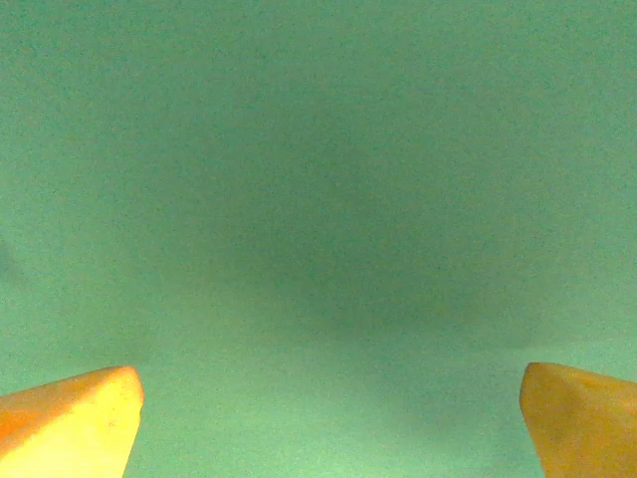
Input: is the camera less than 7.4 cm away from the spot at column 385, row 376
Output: no
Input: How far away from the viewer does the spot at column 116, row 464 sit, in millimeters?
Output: Estimated at 84 mm.
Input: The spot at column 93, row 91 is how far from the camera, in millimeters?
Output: About 81 mm.
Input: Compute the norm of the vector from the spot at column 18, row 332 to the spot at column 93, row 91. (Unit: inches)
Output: Just about 2.6 in.
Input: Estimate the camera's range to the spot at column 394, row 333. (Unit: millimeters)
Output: It's 101 mm away.
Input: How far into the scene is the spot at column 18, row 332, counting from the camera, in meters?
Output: I'd estimate 0.099 m.
